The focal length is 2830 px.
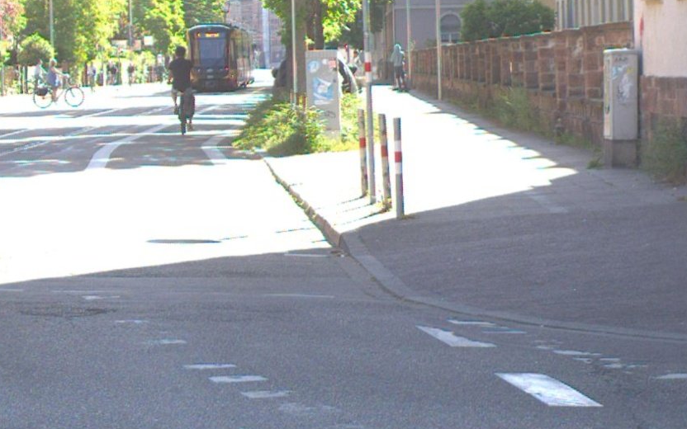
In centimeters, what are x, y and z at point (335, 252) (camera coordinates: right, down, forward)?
(-7, 31, 2365)

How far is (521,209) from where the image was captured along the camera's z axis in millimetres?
25483

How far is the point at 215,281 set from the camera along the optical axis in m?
19.9

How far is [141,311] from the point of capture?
17.6 metres

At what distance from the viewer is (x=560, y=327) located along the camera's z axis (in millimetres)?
16816

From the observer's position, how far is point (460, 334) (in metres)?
16.3

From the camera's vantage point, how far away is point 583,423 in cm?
1176

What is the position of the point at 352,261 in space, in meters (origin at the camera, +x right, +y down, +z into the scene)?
(0.07, 0.37, 22.73)

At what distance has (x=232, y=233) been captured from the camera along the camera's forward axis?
25.7m

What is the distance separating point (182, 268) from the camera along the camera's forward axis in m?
21.3

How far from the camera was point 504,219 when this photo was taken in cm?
2447
